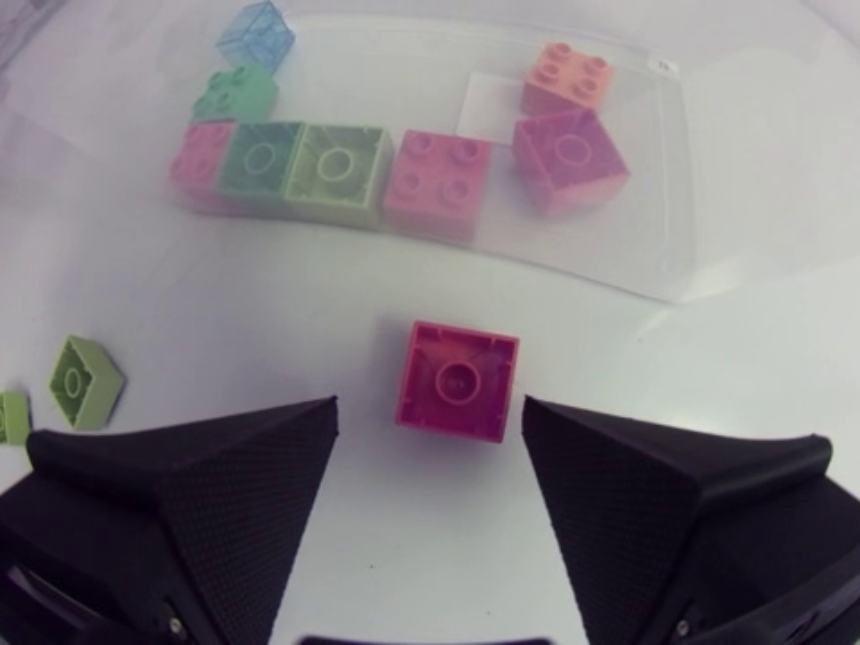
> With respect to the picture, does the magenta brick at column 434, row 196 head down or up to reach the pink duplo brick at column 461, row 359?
down
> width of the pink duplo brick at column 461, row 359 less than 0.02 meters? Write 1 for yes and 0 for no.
0
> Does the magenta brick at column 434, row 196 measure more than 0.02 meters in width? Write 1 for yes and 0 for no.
1
